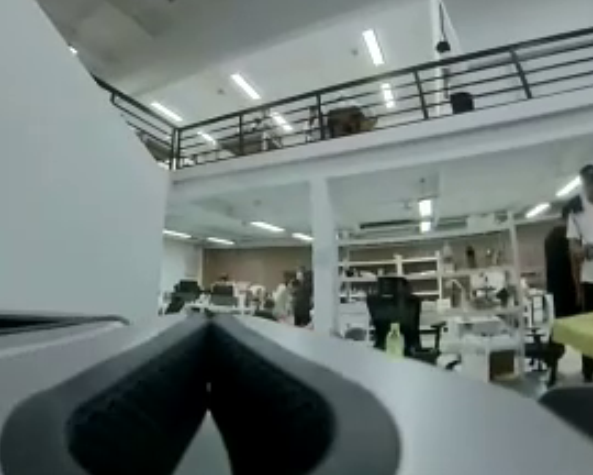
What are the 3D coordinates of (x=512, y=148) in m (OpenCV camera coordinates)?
(2.462, -0.860, 3.483)

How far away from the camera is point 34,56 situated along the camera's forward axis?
1.43m

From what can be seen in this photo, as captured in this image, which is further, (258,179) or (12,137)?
(258,179)

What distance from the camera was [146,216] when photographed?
259.0 cm

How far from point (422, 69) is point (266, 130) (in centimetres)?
234.1

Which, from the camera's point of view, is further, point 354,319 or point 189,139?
point 189,139

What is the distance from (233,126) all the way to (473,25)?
12.724ft

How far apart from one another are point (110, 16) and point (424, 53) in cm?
625.9

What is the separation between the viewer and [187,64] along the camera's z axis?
5313mm

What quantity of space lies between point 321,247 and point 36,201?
310.8cm

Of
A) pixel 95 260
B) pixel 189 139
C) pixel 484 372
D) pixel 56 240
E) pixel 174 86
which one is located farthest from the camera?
pixel 174 86

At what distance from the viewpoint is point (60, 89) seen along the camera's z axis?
5.466ft

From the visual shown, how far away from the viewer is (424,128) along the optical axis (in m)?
3.69

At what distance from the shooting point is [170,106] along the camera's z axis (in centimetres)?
713.5

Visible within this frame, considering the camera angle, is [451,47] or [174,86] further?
[174,86]

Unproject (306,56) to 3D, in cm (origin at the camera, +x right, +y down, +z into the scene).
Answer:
(32.3, -346.7, 587.3)

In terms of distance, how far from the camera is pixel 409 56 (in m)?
5.91

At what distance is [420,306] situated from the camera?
2852mm

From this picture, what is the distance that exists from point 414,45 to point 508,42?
2.30m

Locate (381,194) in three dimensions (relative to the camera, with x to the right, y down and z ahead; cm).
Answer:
(129.0, -61.7, 510.8)

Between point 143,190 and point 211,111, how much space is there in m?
5.65

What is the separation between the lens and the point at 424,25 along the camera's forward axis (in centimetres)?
509.0

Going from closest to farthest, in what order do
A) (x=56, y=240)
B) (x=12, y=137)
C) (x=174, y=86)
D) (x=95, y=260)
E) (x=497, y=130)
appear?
1. (x=12, y=137)
2. (x=56, y=240)
3. (x=95, y=260)
4. (x=497, y=130)
5. (x=174, y=86)
